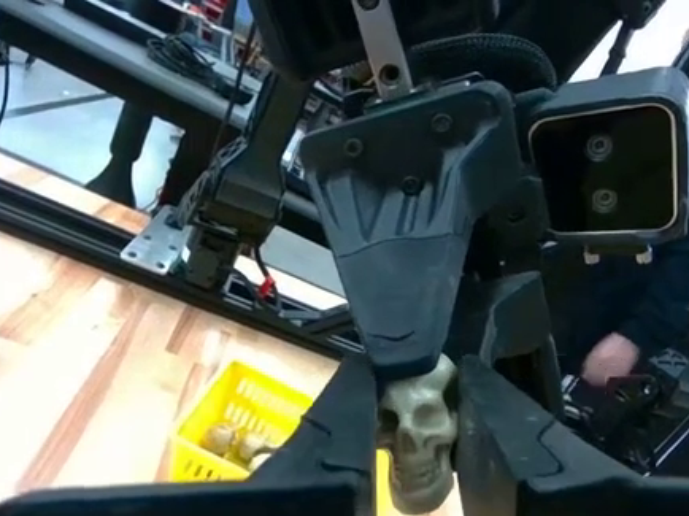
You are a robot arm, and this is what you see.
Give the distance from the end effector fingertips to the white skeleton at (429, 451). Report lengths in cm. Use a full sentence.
Measured from the fingertips, the white skeleton at (429, 451) is 2.1 centimetres away.
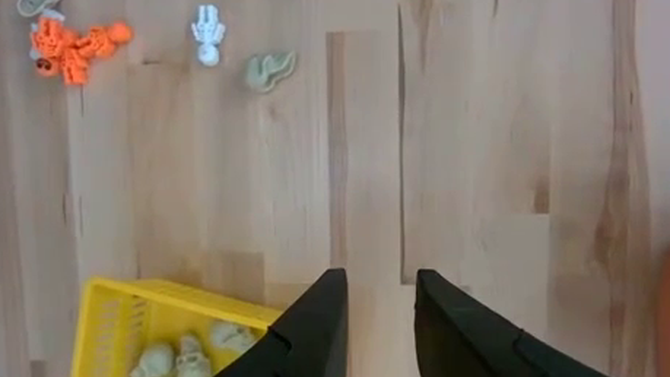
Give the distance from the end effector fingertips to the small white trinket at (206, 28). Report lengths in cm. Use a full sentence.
Measured from the fingertips, the small white trinket at (206, 28) is 24.1 centimetres away.
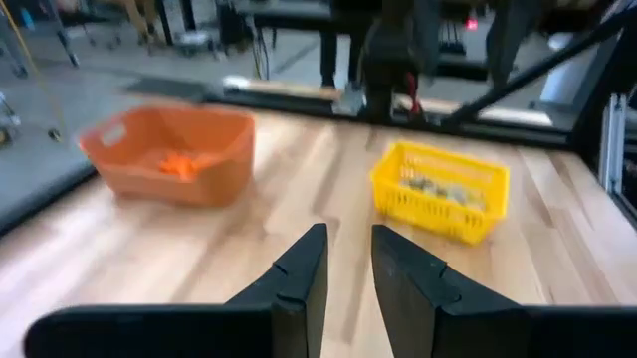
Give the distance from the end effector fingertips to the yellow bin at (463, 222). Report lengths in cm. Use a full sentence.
Measured from the fingertips, the yellow bin at (463, 222) is 29.0 centimetres away.
